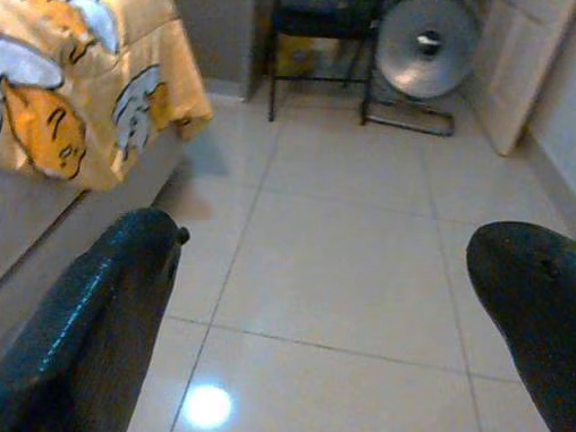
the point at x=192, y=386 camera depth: 0.878 m
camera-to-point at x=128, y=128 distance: 0.891 m
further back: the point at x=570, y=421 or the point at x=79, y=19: the point at x=79, y=19
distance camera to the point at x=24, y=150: 0.608 m
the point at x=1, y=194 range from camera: 0.611 m
